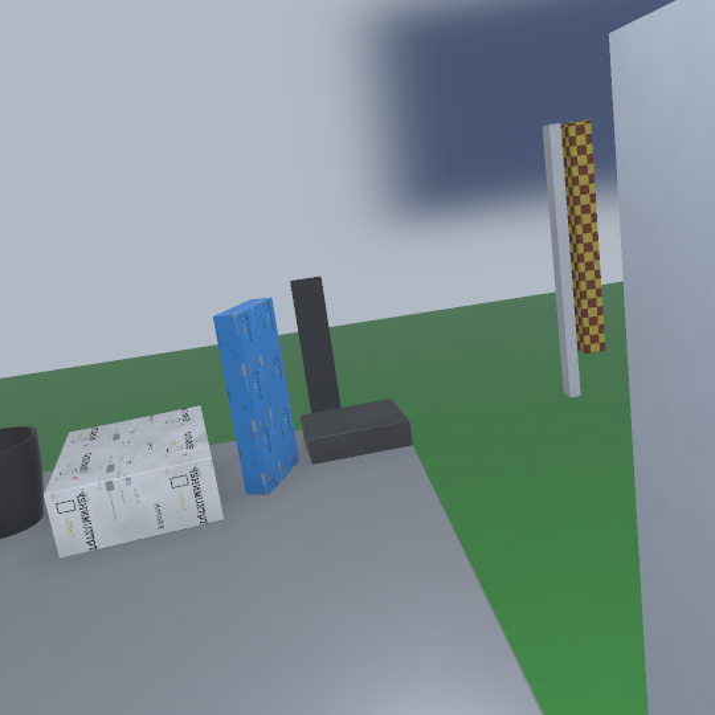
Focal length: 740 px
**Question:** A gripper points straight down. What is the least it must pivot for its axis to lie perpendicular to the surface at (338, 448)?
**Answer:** 90°

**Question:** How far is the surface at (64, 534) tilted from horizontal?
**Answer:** 90°

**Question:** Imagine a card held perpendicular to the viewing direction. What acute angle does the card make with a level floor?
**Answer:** 77°

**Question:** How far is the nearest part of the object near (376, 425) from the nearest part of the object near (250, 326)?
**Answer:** 1.4cm

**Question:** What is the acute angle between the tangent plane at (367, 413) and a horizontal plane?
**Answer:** 0°

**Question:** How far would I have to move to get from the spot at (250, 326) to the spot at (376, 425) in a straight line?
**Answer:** 20.6cm

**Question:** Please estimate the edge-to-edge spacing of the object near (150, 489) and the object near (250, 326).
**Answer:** 3.0cm

